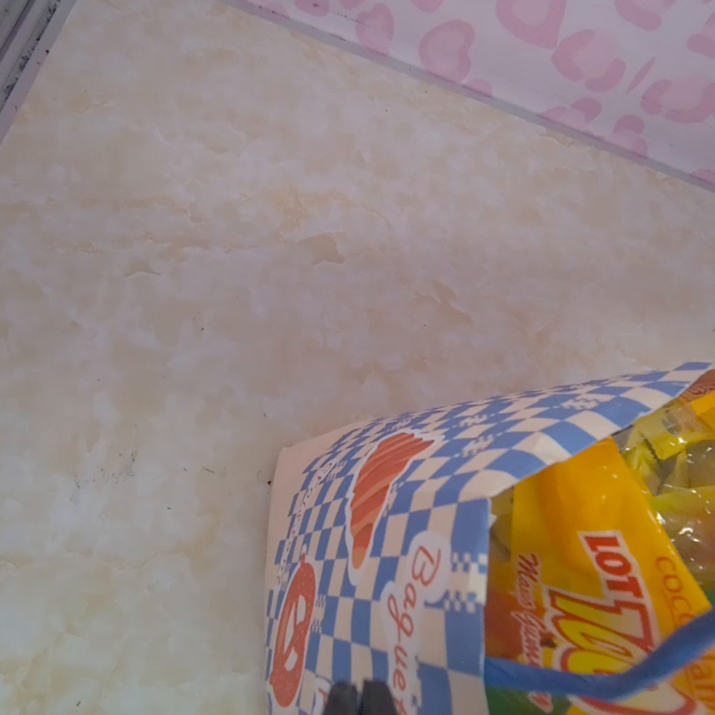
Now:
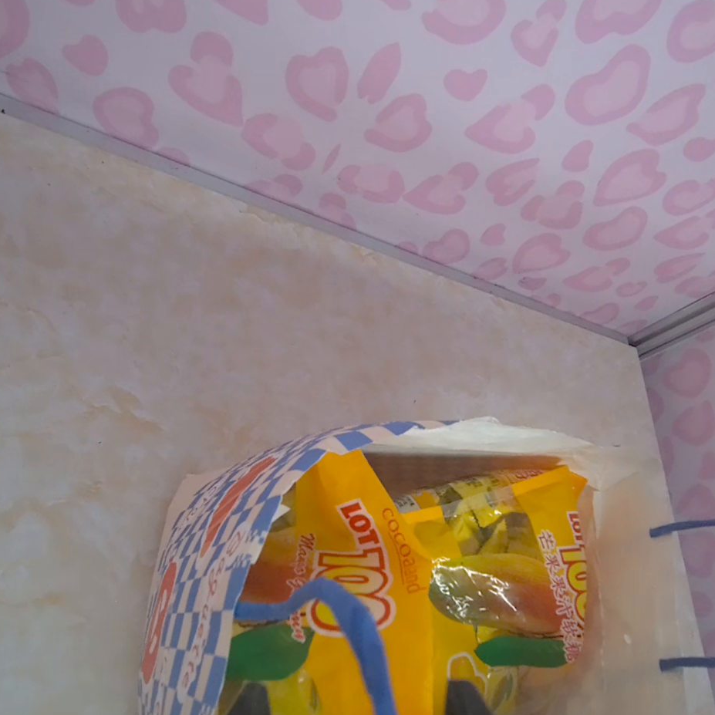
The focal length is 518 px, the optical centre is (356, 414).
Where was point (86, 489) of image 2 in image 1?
[416, 361]
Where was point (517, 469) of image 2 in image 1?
moved
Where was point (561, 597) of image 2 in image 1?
moved
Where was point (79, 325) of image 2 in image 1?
[409, 226]
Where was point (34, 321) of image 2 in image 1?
[377, 220]
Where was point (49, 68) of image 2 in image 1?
[393, 10]
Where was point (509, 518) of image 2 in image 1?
moved
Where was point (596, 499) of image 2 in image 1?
moved
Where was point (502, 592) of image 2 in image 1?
moved
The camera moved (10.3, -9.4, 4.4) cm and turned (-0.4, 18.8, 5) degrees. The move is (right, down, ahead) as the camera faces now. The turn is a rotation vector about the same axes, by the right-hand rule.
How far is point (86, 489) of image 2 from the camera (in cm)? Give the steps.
In image 1: (416, 361)
Lens distortion: small
Corrected for the turn = (416, 361) rotated by (0.4, -18.8, -5) degrees = (239, 359)
Shift in x = 239 - 86 = 153 px
Pixels from centre = 239 - 356 = -117 px
Depth = (focal length * move right - pixels from centre * move ahead) / shift = (518 * 10.3 - (-117) * 4.4) / 153 = (5335.4 - (-514.8)) / 153 = 5850.2 / 153 = 38.2 cm
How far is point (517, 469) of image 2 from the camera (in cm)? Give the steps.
In image 1: it moved, so can't triangulate
Depth ~ 32.7 cm
